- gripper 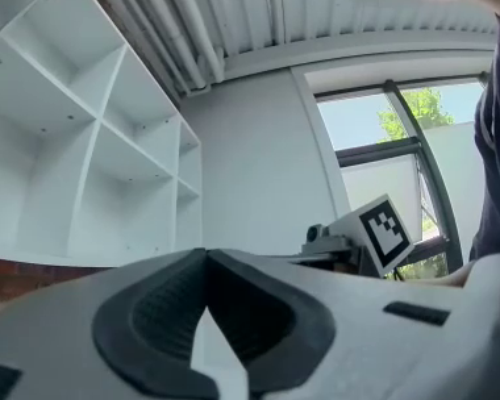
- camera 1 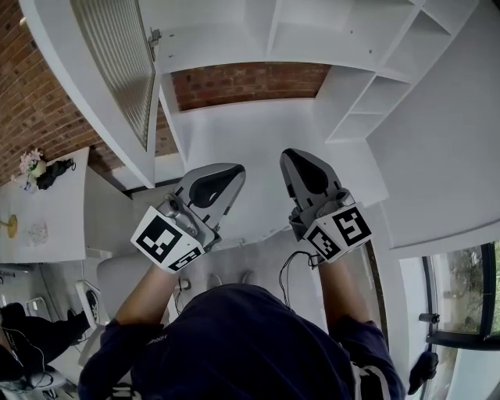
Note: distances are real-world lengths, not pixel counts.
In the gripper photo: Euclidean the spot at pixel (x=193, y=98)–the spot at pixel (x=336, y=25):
4.9ft
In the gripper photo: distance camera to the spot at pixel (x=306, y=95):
4.8ft
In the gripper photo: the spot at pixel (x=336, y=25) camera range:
4.4ft
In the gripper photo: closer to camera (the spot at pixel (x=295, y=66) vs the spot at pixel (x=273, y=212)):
the spot at pixel (x=273, y=212)
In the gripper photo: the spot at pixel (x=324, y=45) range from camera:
4.7ft
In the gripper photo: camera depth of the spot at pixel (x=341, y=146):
5.5ft
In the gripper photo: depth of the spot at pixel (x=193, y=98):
5.2ft
